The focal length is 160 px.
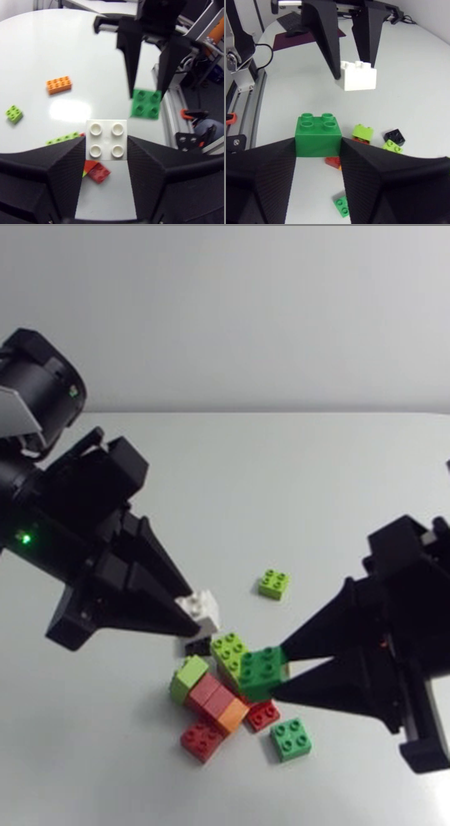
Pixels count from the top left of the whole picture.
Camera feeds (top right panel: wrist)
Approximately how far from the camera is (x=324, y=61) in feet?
1.686

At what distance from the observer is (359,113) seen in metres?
0.351

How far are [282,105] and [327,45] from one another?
0.938 feet

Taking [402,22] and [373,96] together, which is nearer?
[373,96]

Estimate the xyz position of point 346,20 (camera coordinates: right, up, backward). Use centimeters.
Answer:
(6.6, 55.7, -84.1)

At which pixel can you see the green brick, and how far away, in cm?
(319, 133), 10.4 cm

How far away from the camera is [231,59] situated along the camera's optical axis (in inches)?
12.09

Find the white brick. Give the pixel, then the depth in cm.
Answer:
(357, 76), 13.2 cm

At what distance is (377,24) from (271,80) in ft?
1.336

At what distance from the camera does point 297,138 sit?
0.101 metres

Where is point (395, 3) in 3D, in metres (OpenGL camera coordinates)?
(0.473, 0.810, -0.923)

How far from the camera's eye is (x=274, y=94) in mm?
413

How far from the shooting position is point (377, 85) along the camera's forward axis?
16.25 inches

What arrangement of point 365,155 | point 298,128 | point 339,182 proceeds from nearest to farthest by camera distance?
1. point 365,155
2. point 298,128
3. point 339,182

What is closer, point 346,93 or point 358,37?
point 358,37

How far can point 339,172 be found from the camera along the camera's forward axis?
26.4cm

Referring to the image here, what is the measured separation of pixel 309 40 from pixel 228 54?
43.0 centimetres

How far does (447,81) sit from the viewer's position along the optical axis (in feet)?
1.349

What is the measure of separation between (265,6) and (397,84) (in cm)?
272.5
